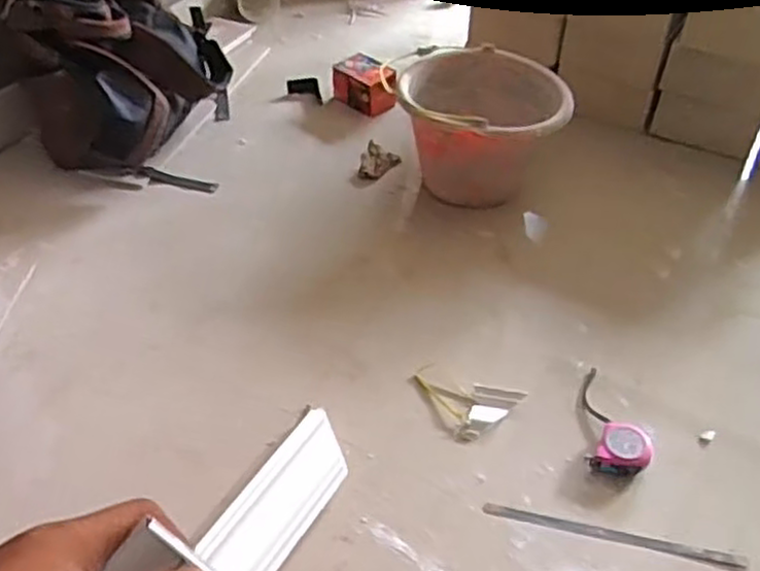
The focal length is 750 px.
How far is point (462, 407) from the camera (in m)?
1.021
